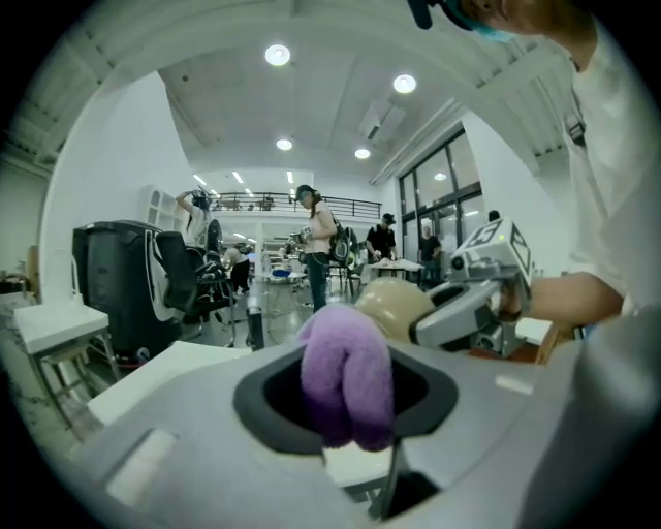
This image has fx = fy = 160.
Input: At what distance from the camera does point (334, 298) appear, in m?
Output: 3.378 m
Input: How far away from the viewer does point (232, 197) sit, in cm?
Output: 548.1 cm
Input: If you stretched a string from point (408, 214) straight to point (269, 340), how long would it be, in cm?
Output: 592.0 cm
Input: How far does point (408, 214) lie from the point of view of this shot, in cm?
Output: 551.5 cm
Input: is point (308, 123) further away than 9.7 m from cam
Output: no
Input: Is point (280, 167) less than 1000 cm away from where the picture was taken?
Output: yes
